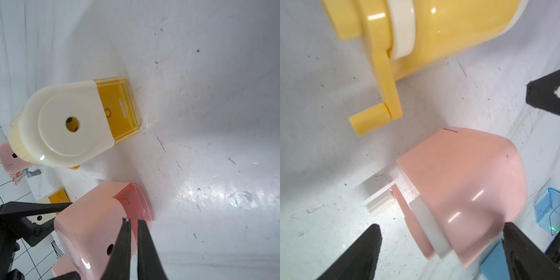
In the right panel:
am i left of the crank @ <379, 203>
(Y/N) N
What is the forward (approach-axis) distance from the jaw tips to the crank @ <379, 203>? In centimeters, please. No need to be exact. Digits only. 3
